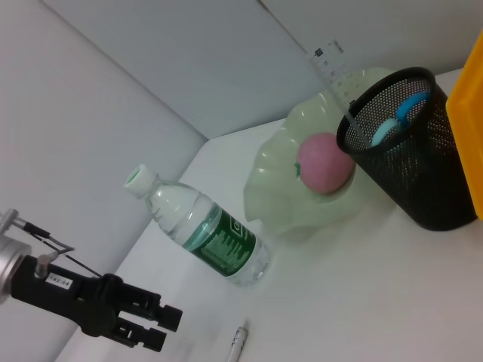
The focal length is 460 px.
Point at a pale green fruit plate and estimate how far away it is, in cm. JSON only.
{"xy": [277, 199], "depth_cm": 53.2}
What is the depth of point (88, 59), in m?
0.873
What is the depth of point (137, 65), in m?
0.861
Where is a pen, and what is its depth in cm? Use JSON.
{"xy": [242, 332], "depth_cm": 45.4}
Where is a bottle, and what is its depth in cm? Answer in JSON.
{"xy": [193, 220], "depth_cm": 46.9}
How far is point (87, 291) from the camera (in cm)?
42.9
